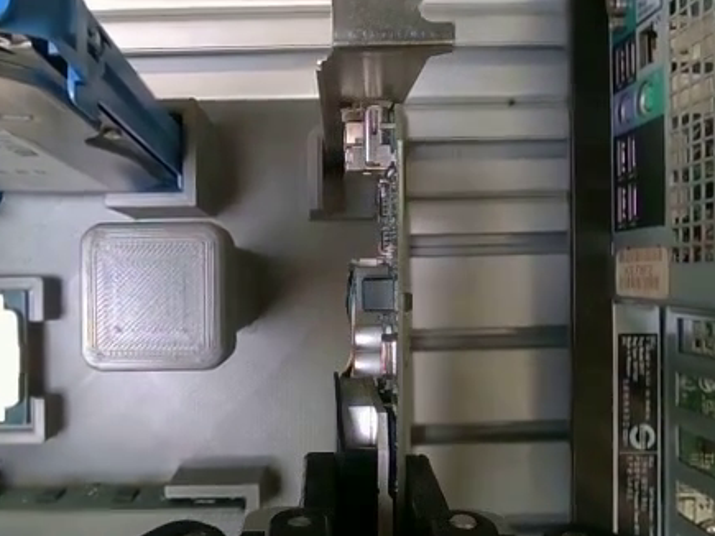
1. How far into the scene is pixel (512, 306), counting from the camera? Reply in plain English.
Relative to the camera, pixel (512, 306) sits at a depth of 27.3 centimetres.
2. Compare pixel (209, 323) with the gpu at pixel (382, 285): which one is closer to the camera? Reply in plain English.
Looking at pixel (209, 323) and the gpu at pixel (382, 285), the camera sits closer to pixel (209, 323).
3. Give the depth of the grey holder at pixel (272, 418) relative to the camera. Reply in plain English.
Measured from the camera, the grey holder at pixel (272, 418) is 26.2 centimetres away.
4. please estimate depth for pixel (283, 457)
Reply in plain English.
Along the camera's viewing axis, pixel (283, 457) is 26.2 centimetres out.
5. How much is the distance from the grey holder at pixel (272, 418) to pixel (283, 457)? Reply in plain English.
The actual distance between the grey holder at pixel (272, 418) and pixel (283, 457) is close to 1.7 centimetres.
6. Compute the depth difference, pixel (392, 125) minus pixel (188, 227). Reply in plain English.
Seen from the camera, pixel (392, 125) lies further off than pixel (188, 227) by about 4.5 centimetres.
